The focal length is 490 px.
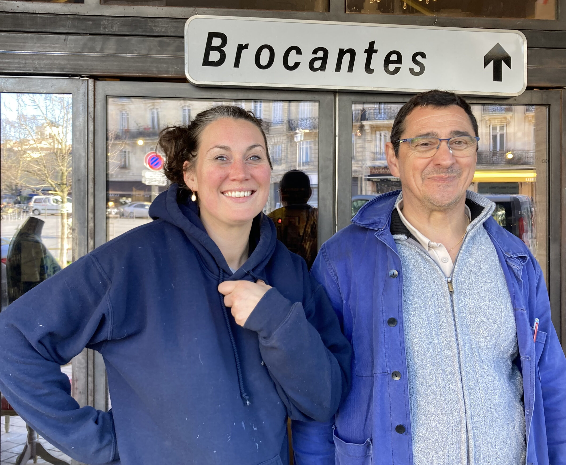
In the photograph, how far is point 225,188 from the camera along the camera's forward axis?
150cm

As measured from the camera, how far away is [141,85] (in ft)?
8.26

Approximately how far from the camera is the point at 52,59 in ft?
8.03

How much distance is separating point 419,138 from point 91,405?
2090 mm

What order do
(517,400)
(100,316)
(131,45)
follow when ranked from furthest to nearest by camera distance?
(131,45) → (517,400) → (100,316)

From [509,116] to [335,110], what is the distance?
101cm

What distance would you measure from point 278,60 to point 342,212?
0.86m

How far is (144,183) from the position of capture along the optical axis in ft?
8.51

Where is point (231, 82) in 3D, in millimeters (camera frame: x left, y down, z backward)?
(263, -763, -2463)

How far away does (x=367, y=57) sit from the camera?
2.51m

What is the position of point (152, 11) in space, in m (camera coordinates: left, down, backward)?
(0.67, -1.13, -2.49)

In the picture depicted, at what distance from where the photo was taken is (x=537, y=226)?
2726 millimetres

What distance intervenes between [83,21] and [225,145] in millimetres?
1472

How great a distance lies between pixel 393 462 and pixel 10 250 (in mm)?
2088

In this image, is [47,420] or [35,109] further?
[35,109]

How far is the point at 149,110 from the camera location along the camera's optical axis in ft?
8.38

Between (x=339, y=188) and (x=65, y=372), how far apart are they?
1761 mm

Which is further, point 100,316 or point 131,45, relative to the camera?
point 131,45

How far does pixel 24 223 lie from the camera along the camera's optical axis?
251 centimetres

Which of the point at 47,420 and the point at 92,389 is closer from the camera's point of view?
the point at 47,420

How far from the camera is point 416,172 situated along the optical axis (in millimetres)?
1676

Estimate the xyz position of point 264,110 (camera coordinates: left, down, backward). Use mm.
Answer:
(100, -650, -2580)

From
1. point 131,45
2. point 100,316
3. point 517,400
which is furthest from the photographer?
point 131,45
